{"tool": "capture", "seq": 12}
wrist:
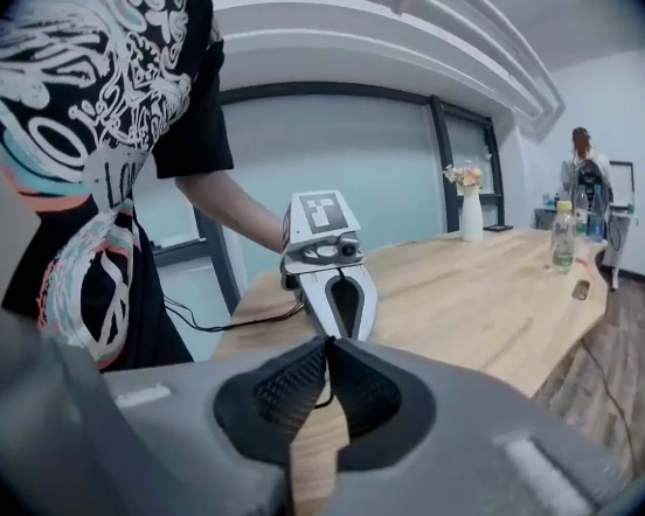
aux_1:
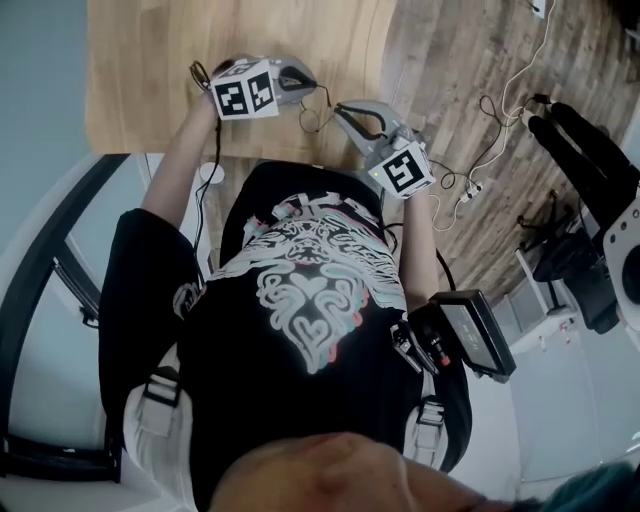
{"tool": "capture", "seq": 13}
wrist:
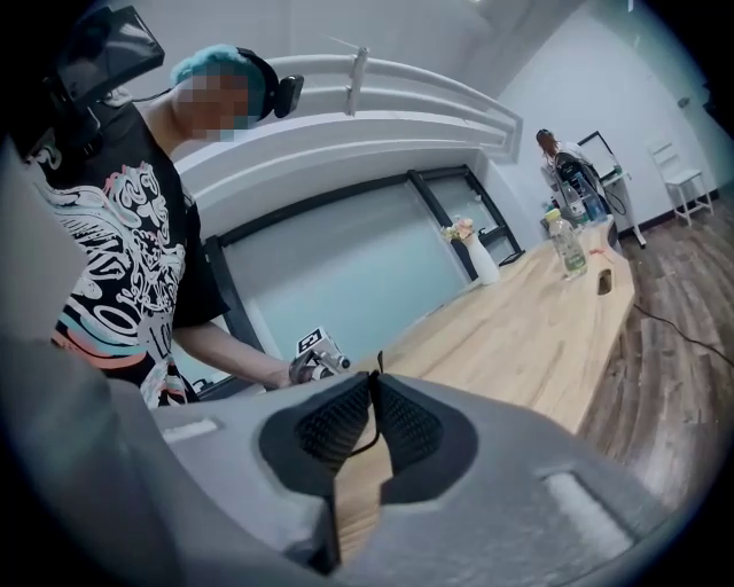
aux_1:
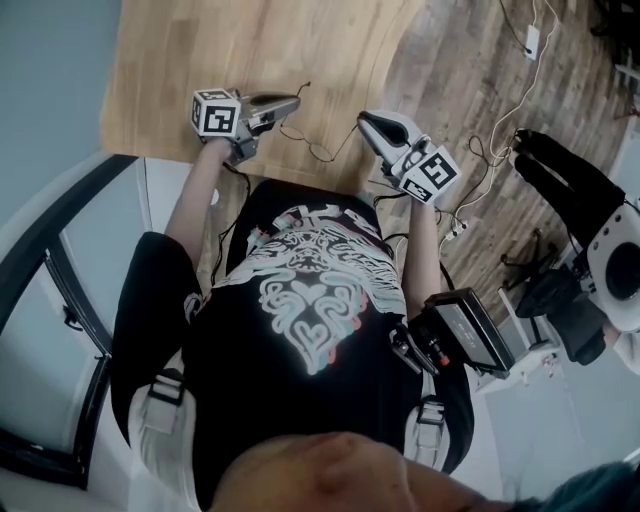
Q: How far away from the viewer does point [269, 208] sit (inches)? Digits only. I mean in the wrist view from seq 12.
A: 39.9
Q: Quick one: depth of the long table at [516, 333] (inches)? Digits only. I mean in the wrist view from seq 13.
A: 11.5
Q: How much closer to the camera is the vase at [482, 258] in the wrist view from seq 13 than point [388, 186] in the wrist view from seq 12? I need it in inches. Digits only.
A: 17.0
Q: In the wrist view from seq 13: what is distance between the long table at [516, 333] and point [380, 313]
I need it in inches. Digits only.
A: 36.0
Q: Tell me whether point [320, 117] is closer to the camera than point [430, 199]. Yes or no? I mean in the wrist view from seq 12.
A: Yes
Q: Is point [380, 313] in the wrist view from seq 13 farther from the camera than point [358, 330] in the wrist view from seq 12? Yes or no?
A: Yes
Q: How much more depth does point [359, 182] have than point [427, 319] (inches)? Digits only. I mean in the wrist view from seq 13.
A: 18.5
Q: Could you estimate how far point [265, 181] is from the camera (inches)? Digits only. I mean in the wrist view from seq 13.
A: 31.2
